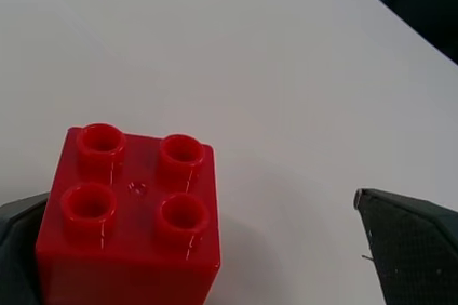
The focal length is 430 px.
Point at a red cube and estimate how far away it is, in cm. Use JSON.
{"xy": [126, 250], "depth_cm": 7.2}
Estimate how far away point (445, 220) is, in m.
0.07
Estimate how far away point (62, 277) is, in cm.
7.5
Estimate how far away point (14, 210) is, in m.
0.08
